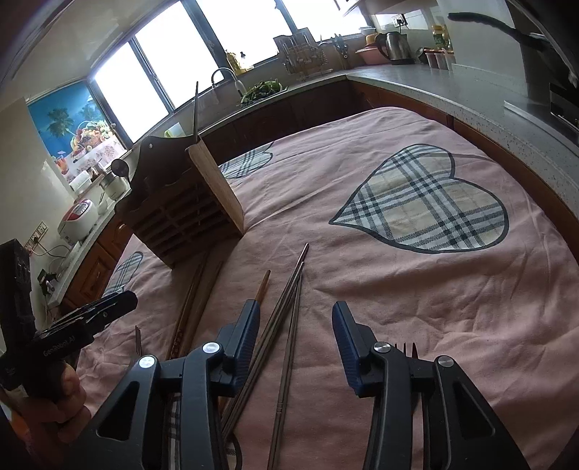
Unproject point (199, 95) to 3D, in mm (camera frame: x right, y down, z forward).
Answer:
(-862, -1386, 1534)

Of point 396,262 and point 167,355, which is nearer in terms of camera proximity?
point 396,262

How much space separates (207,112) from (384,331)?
1951 mm

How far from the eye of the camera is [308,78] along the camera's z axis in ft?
3.983

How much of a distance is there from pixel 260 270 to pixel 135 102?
2478 millimetres

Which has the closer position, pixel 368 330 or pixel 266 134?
pixel 368 330

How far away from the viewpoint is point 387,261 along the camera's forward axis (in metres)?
0.180

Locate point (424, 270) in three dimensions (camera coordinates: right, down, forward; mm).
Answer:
(104, 18, 155)

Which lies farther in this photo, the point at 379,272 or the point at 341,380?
the point at 379,272

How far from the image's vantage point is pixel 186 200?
24.5 cm

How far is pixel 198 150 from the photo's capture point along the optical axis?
9.34 inches

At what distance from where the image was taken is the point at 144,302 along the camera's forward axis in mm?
282

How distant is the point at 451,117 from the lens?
28.8cm

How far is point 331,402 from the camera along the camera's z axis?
122 mm

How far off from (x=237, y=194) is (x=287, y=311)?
0.863 ft

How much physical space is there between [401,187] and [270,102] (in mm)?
1126

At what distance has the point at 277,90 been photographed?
1157mm

